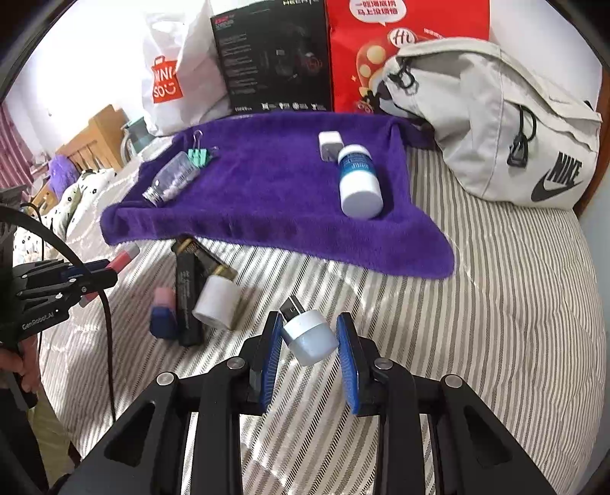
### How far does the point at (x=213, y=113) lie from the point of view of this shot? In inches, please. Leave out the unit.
15.2

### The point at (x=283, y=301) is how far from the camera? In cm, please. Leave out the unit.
17.4

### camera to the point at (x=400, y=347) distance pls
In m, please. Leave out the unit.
0.145

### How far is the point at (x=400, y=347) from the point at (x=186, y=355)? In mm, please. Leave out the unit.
160

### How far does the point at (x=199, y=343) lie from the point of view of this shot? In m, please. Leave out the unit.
0.154

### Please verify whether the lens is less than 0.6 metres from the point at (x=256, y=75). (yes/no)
Yes.

